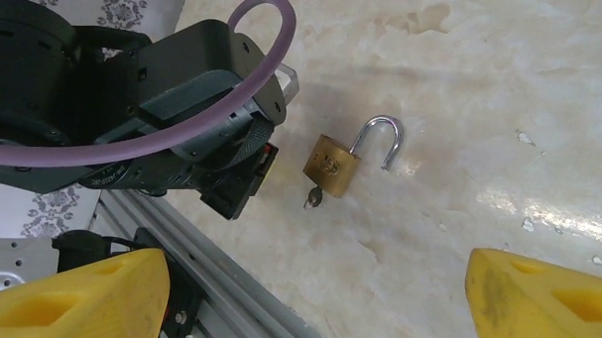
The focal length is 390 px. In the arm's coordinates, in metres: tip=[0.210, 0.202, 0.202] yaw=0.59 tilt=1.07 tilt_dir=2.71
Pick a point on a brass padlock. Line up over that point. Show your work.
Brass padlock: at (332, 165)
Spot straight below the gripper: (546, 274)
Error right in the image ≈ -0.143 m
Error up in the image ≈ 0.091 m
Image right, in the arm's axes = (cos(yaw), sin(yaw)) = (cos(0.59), sin(0.59)) = (0.831, 0.556)
Image up, in the arm's axes = (-sin(yaw), cos(yaw)) = (-0.556, 0.831)
Move = error right × image right + error up × image up = -0.143 × (0.831, 0.556) + 0.091 × (-0.556, 0.831) = (-0.169, -0.004) m
Target = tip + move = (0.210, 0.202) + (-0.169, -0.004) = (0.041, 0.198) m
Length of the move = √((-0.169)² + (-0.004)²) = 0.169 m
Lined up before the move (within 0.02 m)? 0.169 ≥ 0.02, so no
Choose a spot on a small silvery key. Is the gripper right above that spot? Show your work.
Small silvery key: at (312, 197)
Spot straight below the gripper: (546, 274)
Error right in the image ≈ -0.176 m
Error up in the image ≈ 0.068 m
Image right, in the arm's axes = (cos(yaw), sin(yaw)) = (cos(0.59), sin(0.59)) = (0.831, 0.556)
Image up, in the arm's axes = (-sin(yaw), cos(yaw)) = (-0.556, 0.831)
Move = error right × image right + error up × image up = -0.176 × (0.831, 0.556) + 0.068 × (-0.556, 0.831) = (-0.184, -0.041) m
Target = tip + move = (0.210, 0.202) + (-0.184, -0.041) = (0.026, 0.161) m
Length of the move = √((-0.184)² + (-0.041)²) = 0.189 m
Lined up (within 0.02 m)? 0.189 ≥ 0.02, so no
